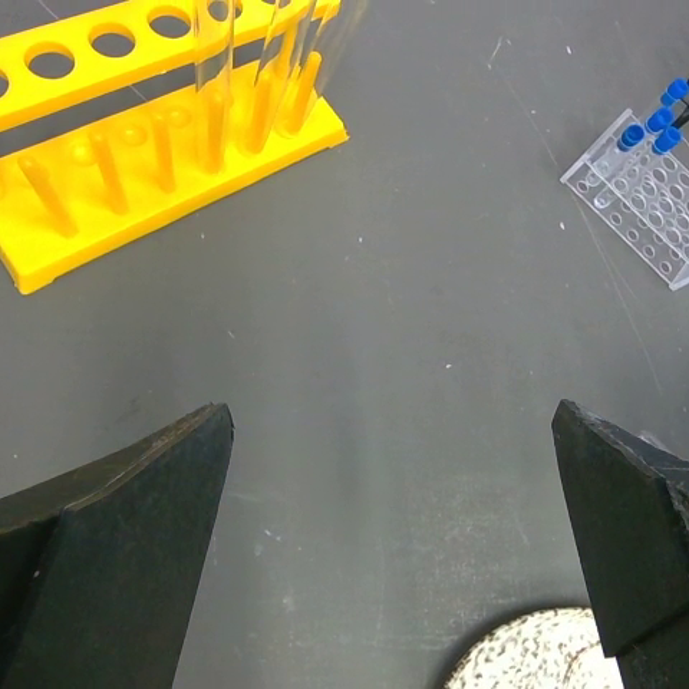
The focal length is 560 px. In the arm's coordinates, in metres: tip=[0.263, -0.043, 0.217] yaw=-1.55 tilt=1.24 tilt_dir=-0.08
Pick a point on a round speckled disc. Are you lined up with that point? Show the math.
Round speckled disc: pixel (549, 649)
Where the gripper would land if it went straight down: (296, 491)
Error right in the image ≈ 0.160 m
Error up in the image ≈ -0.090 m
Image right, in the arm's axes = (cos(yaw), sin(yaw)) = (cos(-1.55), sin(-1.55)) = (0.021, -1.000)
Image up, in the arm's axes = (-sin(yaw), cos(yaw)) = (1.000, 0.021)
Move = error right × image right + error up × image up = 0.160 × (0.021, -1.000) + (-0.090) × (1.000, 0.021) = (-0.087, -0.162) m
Target = tip + move = (0.263, -0.043) + (-0.087, -0.162) = (0.176, -0.205) m
Length of the move = √((-0.087)² + (-0.162)²) = 0.184 m
Lined up (within 0.02 m)? 0.184 ≥ 0.02, so no
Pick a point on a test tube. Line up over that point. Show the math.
Test tube: pixel (217, 49)
Where the gripper would land if it went straight down: (296, 491)
Error right in the image ≈ -0.067 m
Error up in the image ≈ 0.210 m
Image right, in the arm's axes = (cos(yaw), sin(yaw)) = (cos(-1.55), sin(-1.55)) = (0.021, -1.000)
Image up, in the arm's axes = (-sin(yaw), cos(yaw)) = (1.000, 0.021)
Move = error right × image right + error up × image up = -0.067 × (0.021, -1.000) + 0.210 × (1.000, 0.021) = (0.209, 0.071) m
Target = tip + move = (0.263, -0.043) + (0.209, 0.071) = (0.472, 0.028) m
Length of the move = √(0.209² + 0.071²) = 0.221 m
Lined up before moving (within 0.02 m)? 0.221 ≥ 0.02, so no
